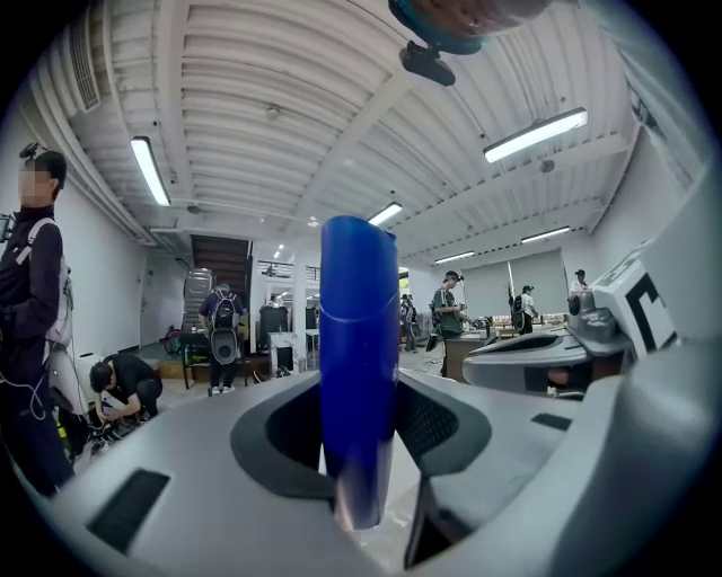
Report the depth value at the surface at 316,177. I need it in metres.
1.883 metres
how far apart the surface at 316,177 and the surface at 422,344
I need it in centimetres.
488.9 centimetres
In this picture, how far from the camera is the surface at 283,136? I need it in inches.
52.8 inches
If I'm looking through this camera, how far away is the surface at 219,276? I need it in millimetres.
3330 millimetres
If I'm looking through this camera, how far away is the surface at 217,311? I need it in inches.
73.0 inches
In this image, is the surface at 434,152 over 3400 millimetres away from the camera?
Nope
